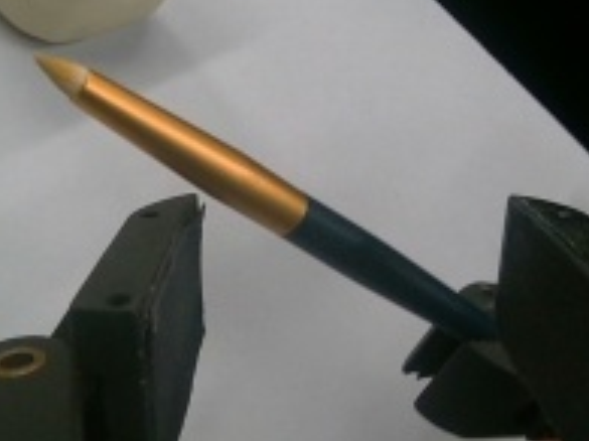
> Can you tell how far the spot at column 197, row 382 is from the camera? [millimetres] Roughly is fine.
214 mm
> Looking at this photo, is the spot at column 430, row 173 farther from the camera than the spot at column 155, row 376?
yes
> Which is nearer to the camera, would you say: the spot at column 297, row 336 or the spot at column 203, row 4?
the spot at column 297, row 336
